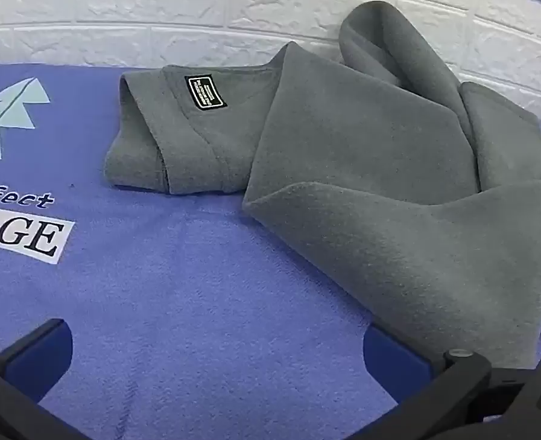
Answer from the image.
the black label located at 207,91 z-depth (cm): 38.0
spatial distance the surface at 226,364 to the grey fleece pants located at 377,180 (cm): 17.4
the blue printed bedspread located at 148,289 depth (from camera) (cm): 25.2
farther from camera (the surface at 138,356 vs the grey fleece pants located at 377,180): grey fleece pants located at 377,180
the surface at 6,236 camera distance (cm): 26.0
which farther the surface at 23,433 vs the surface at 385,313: surface at 385,313
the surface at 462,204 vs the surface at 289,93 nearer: surface at 462,204
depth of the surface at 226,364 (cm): 22.5
